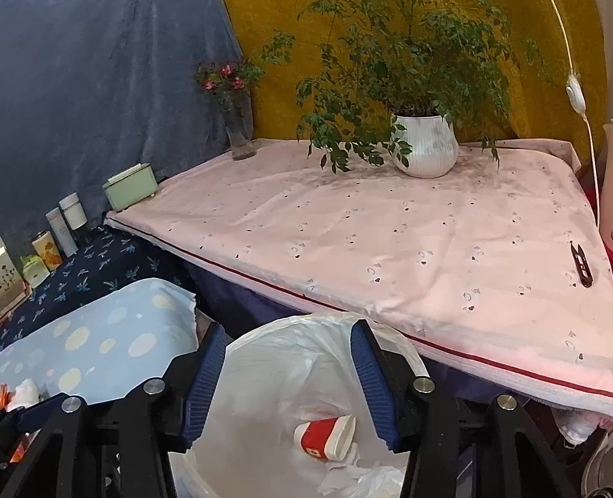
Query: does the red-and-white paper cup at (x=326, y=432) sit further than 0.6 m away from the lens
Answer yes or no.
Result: no
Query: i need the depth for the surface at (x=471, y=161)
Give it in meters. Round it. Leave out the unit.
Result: 0.63
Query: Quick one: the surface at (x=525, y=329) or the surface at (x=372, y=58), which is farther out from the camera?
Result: surface at (x=372, y=58)
